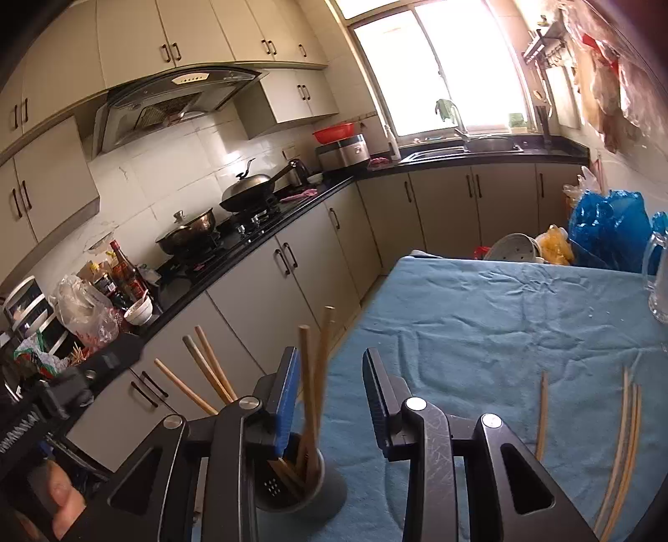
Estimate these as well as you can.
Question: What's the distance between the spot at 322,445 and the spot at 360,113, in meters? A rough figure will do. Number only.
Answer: 2.14

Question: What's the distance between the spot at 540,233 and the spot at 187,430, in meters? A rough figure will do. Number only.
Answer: 1.58

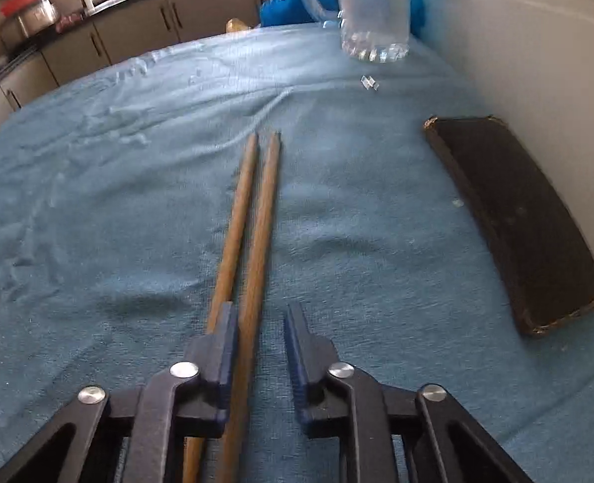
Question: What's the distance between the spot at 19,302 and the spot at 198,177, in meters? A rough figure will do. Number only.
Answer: 0.16

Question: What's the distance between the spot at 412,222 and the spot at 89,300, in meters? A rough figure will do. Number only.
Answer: 0.18

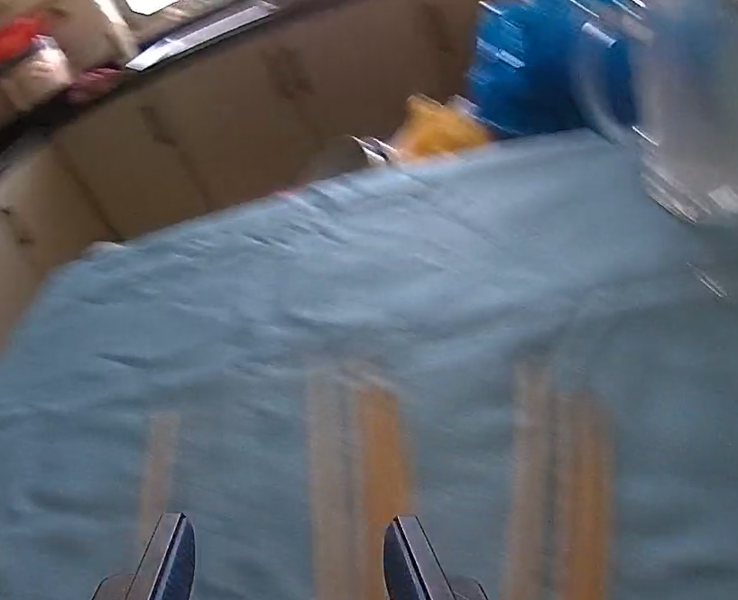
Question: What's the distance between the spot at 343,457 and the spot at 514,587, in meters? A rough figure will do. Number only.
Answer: 0.11

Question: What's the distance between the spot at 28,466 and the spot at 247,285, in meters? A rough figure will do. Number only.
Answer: 0.22

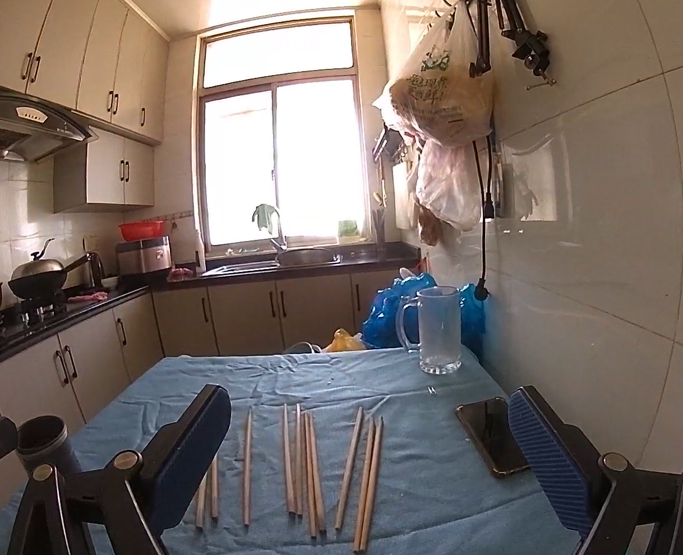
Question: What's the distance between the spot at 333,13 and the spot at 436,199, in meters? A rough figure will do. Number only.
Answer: 2.08

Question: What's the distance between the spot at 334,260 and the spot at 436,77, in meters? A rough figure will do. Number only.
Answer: 1.28

